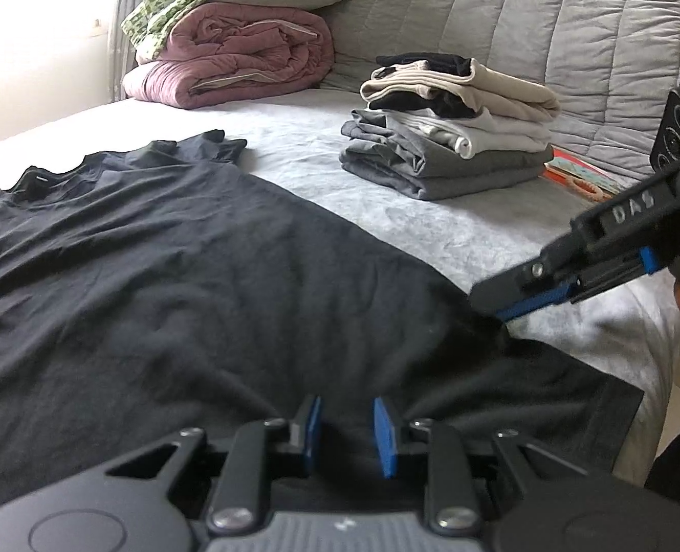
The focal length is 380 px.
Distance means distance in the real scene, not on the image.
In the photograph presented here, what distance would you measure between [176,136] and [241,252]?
456 mm

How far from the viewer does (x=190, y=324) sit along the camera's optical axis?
0.191m

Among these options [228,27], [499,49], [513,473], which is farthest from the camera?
[228,27]

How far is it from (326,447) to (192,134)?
0.600 m

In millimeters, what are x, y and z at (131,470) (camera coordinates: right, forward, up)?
(-48, 69, -43)

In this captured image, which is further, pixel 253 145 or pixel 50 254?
pixel 253 145

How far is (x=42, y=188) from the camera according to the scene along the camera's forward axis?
37.8 cm

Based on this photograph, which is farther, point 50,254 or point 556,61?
point 556,61

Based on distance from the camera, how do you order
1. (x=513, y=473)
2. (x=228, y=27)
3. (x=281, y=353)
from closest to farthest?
(x=513, y=473), (x=281, y=353), (x=228, y=27)

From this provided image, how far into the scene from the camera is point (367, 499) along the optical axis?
0.121 meters

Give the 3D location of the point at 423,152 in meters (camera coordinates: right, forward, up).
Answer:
(0.078, 0.340, 0.117)

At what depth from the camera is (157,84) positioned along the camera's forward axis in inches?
36.24

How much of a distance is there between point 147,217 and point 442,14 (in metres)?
0.902

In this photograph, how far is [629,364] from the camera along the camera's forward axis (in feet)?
0.584

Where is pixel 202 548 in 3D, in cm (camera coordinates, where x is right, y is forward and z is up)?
(-2.2, 4.5, -4.2)

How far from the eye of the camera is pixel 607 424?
0.142 meters

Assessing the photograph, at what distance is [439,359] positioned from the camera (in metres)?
0.180

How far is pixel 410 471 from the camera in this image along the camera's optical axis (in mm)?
90

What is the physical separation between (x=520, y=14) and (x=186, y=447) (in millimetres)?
960

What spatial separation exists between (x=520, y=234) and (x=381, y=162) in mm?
160

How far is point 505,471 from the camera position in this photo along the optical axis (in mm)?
74

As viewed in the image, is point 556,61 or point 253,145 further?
point 556,61

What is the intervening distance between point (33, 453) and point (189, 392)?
8.3 centimetres
